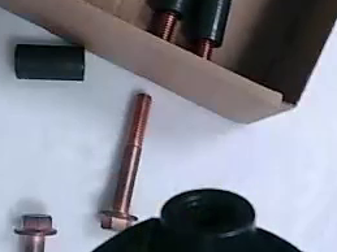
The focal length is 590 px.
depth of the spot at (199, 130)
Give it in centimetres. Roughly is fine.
I'd say 32 centimetres.
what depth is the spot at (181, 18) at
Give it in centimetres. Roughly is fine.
That's 32 centimetres.
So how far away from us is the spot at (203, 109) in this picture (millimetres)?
324 millimetres, roughly.
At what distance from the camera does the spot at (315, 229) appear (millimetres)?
It's roughly 320 millimetres from the lens.
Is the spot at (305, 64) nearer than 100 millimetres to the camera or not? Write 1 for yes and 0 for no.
0
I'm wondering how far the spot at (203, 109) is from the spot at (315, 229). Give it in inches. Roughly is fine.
Roughly 4 inches in a straight line.
